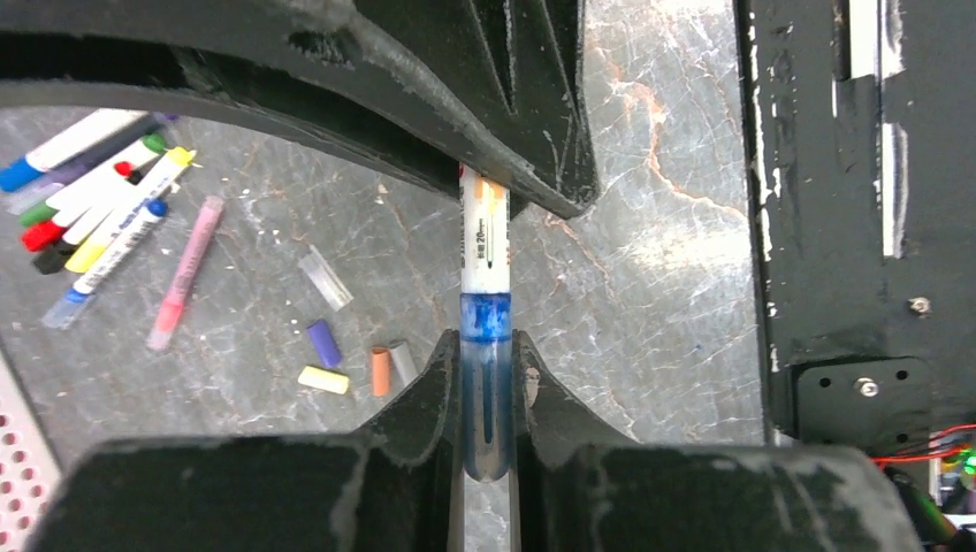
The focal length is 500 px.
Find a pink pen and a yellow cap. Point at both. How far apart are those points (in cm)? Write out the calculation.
Pink pen: at (170, 309), depth ~ 33.5 cm
Yellow cap: at (327, 380), depth ~ 33.4 cm
Difference across the image ~ 11.7 cm
Depth difference = 33.5 - 33.4 = 0.1 cm
Distance = sqrt(difference across the image**2 + depth difference**2) = sqrt(11.7**2 + 0.1**2) = 11.7 cm
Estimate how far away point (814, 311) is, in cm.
28.5
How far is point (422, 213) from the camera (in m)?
0.30
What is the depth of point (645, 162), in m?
0.28
